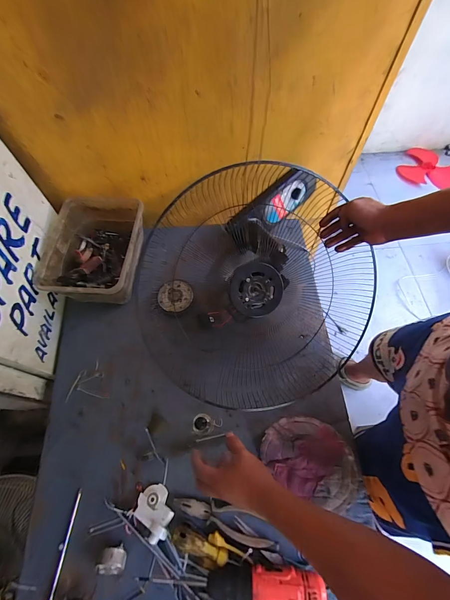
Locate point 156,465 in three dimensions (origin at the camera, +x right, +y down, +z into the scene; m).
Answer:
(-0.142, 0.343, 0.594)

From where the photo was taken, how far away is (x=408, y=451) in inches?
19.03

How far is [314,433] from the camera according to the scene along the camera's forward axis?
0.598m

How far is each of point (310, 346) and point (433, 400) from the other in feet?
0.891

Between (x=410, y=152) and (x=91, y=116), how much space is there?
212.2 cm

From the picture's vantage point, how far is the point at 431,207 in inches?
18.30

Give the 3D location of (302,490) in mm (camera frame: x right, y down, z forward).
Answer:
(149, 367, 551)

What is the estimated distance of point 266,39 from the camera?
0.567 metres

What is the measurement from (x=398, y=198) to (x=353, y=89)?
4.320ft

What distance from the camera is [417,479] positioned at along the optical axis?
0.455 meters

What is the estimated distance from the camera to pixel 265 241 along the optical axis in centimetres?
61.2

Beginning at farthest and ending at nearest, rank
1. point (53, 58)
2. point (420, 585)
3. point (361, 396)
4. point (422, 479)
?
point (361, 396) > point (53, 58) > point (422, 479) > point (420, 585)

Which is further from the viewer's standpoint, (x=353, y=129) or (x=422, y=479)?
(x=353, y=129)

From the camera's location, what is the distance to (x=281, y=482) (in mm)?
568

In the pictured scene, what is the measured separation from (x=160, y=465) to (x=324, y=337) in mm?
457

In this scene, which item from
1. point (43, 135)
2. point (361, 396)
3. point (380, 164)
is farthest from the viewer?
point (380, 164)

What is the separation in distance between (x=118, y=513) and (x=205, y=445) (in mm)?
197

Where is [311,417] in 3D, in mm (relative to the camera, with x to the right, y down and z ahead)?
(184, 251, 611)

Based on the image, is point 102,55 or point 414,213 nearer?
point 414,213

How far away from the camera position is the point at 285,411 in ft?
2.030

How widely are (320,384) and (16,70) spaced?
0.861m

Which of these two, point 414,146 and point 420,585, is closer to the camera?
point 420,585

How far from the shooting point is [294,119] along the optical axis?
73.1 cm
